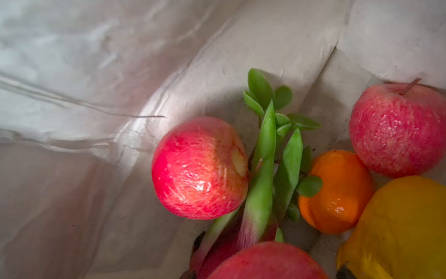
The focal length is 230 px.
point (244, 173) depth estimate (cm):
12.0
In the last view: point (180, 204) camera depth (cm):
10.8
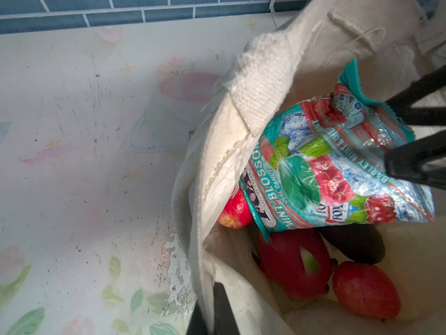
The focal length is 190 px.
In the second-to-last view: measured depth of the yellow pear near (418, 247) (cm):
9.1
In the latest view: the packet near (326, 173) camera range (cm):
13.5
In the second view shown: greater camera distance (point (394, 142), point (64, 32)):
point (64, 32)
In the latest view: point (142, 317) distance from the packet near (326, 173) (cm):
28.8
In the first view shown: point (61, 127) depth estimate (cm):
11.0
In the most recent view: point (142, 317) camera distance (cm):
24.2
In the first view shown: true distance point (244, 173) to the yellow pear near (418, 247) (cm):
8.9
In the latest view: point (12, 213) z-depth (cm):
25.6
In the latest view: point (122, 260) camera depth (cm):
26.3
